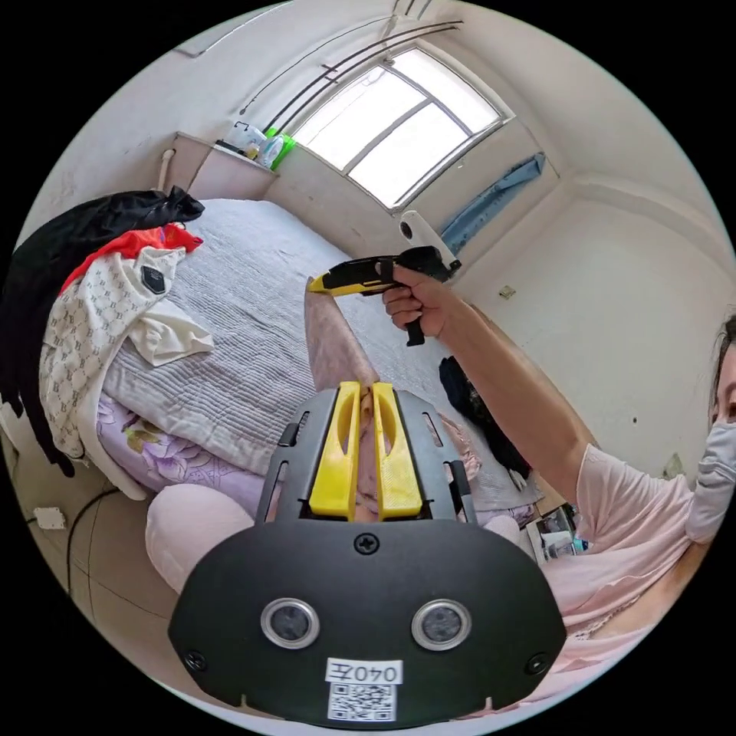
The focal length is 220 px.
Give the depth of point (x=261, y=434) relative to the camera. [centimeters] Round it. 38 centimeters.
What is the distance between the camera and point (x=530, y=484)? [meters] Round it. 1.33 meters.
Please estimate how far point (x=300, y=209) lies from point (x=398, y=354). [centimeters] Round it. 206 centimeters.
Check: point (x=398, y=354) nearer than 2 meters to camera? Yep.
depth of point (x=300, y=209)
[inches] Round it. 75 inches.
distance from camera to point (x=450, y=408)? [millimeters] 1228 millimeters.
